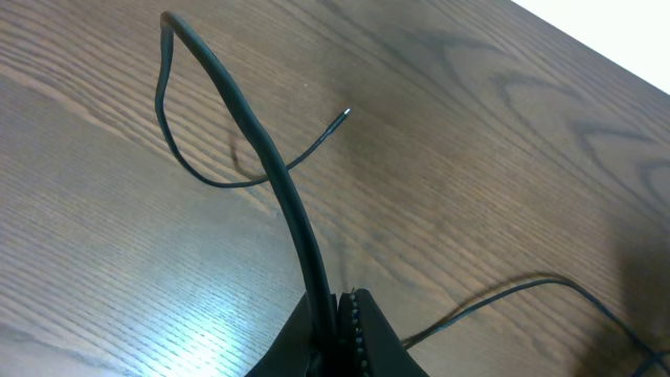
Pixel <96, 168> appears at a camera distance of 32.1 cm.
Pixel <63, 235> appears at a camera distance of 31.2 cm.
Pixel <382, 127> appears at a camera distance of 36.1 cm.
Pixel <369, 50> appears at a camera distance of 36.8 cm.
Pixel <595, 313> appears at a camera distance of 37.0 cm.
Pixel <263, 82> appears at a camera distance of 35.0 cm.
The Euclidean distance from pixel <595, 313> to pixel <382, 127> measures 31.1 cm.
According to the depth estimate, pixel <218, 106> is 34.2 cm from the camera.
